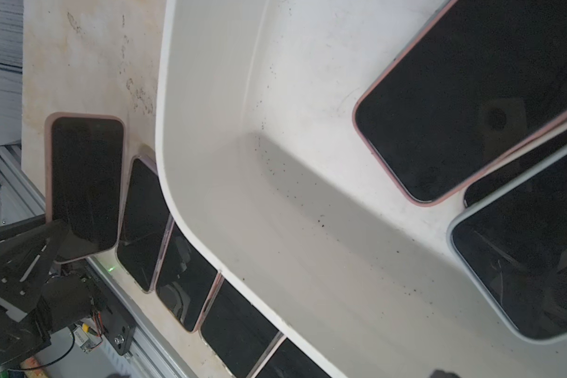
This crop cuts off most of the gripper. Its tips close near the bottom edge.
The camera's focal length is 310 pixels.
To line up with the phone @ x=86, y=139, the gripper must shift left.
The phone @ x=86, y=139 lies ahead of the gripper tips, along the gripper axis, by 227 mm.
